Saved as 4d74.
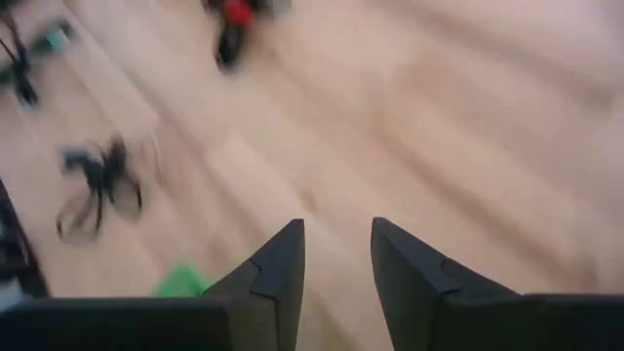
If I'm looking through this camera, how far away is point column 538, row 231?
22.4 cm
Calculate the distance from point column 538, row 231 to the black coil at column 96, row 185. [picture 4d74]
39.6 cm
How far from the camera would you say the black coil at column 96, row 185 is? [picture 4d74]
32.2 cm
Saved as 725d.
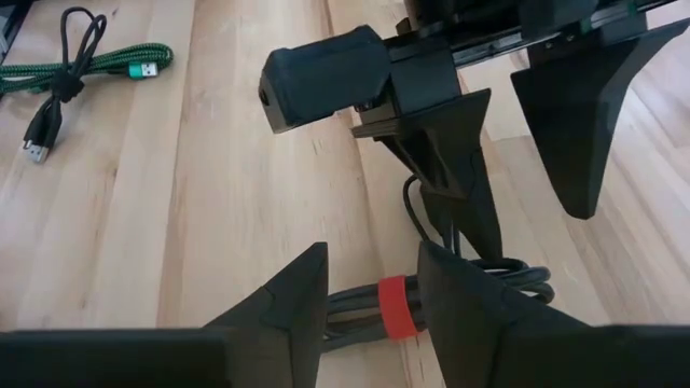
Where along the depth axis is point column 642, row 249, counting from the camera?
19.8 cm
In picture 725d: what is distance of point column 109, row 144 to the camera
28.2 cm
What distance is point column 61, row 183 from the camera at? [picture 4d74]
35.8 cm
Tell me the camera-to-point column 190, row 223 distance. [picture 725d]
23.7 cm
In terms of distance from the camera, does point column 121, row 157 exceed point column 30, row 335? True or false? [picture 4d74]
True
